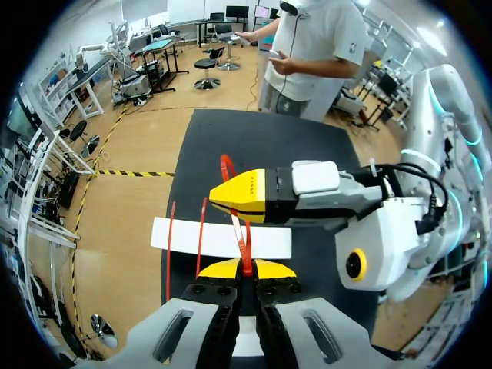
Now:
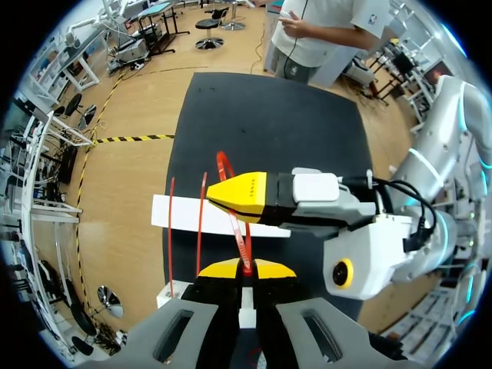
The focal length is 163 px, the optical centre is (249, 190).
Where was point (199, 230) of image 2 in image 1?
[199, 252]
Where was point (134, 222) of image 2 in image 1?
[132, 256]
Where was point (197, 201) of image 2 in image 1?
[198, 224]
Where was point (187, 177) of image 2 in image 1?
[187, 206]
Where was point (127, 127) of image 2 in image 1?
[128, 161]
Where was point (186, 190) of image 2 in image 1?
[186, 216]
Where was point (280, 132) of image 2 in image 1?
[276, 163]
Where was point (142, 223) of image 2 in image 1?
[140, 256]
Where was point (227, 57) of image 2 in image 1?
[224, 97]
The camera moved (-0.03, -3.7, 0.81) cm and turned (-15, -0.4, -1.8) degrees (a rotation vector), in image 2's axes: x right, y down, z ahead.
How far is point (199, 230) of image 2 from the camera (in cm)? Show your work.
In image 1: (199, 252)
Lens distortion: too large to triangulate
Depth by eye ~ 28.5 cm
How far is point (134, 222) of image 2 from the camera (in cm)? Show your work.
In image 1: (132, 256)
Lens distortion: too large to triangulate
Depth by eye ~ 105.6 cm
